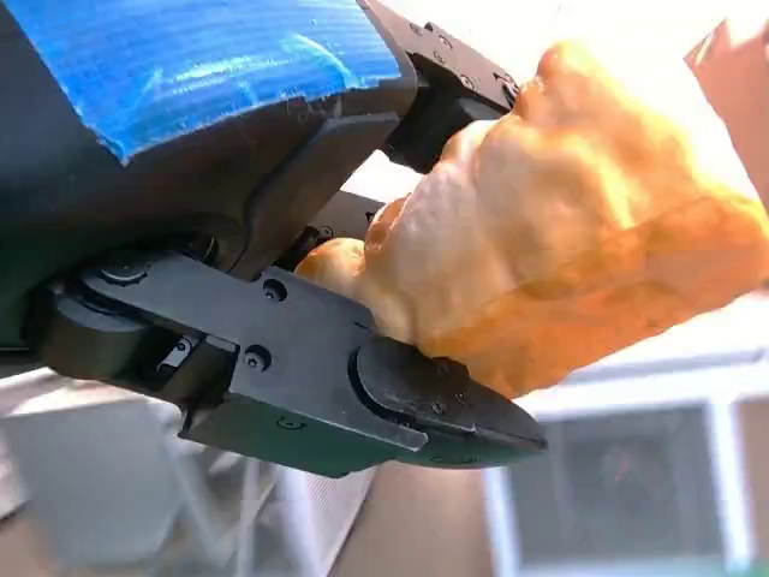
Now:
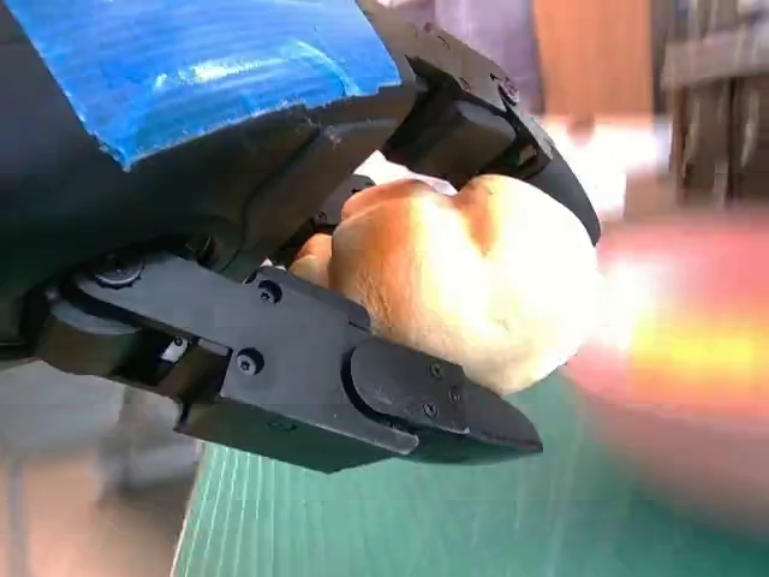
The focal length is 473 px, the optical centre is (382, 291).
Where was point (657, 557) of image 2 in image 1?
out of view
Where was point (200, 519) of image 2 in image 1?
out of view
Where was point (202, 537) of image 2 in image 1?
out of view
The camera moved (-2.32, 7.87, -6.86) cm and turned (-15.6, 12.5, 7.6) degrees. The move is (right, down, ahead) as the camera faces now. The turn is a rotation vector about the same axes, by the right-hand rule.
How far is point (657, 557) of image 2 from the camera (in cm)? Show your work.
Same point in image 1: out of view, so can't triangulate
Depth by eye ≈ 20.0 cm
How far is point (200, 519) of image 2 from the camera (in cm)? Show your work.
Same point in image 1: out of view, so can't triangulate
Depth by eye ≈ 29.6 cm
